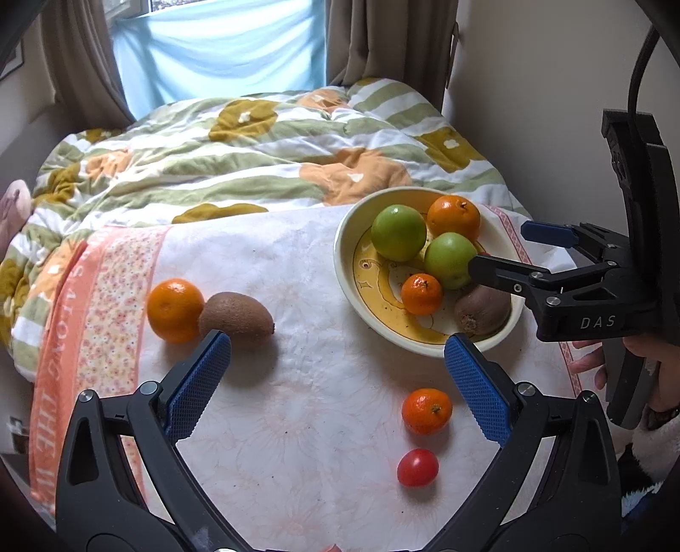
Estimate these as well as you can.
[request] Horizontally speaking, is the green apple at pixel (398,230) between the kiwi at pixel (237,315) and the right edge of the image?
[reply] Yes.
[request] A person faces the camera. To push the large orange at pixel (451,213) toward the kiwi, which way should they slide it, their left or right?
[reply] Right.
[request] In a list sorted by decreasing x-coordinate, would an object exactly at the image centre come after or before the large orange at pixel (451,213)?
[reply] After.
